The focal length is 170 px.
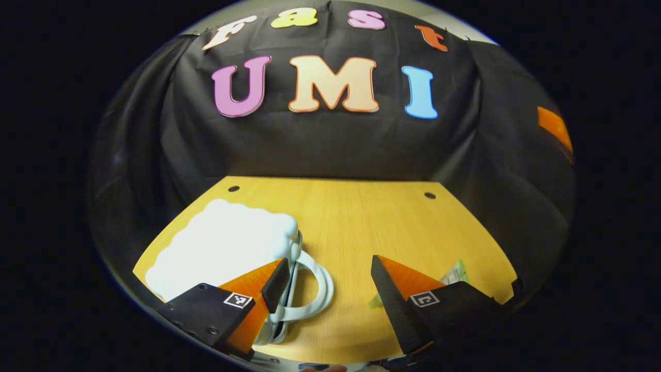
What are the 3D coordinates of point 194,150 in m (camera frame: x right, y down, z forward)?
(-0.717, -0.235, 0.626)

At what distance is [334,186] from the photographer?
0.659 meters

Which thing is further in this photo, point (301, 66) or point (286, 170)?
point (286, 170)

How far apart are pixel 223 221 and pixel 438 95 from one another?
85.6cm

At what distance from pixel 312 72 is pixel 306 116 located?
0.204 meters

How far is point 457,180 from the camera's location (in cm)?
64.1

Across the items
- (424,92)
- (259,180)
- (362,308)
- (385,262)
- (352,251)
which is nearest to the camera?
(385,262)

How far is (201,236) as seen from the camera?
18.6 cm

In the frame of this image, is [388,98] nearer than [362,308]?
No

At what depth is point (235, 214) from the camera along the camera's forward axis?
0.248 meters

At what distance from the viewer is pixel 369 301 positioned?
0.773 ft

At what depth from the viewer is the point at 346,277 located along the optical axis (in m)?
0.294

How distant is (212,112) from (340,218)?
2.440 feet

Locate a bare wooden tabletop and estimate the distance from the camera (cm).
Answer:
[361,227], 44.1 cm

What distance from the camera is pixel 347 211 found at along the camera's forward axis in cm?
51.1

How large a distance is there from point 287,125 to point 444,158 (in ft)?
2.379

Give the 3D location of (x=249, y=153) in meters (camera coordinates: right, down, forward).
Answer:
(-0.360, -0.185, 0.656)

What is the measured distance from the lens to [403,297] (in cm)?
7.0
